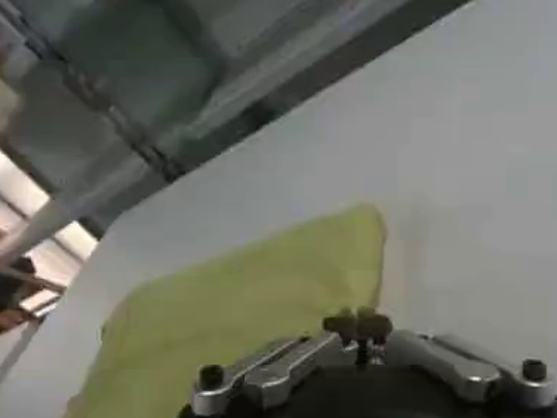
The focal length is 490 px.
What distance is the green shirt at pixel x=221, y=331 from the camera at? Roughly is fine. 33 centimeters
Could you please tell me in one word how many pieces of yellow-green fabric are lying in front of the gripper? One
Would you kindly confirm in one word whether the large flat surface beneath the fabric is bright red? White
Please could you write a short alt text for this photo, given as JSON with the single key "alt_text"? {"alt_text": "Tilted view past a gripper towards yellow-green fabric on a flat surface"}
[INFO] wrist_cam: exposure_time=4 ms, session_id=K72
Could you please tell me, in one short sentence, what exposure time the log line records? The recorded exposure time is 4 ms.
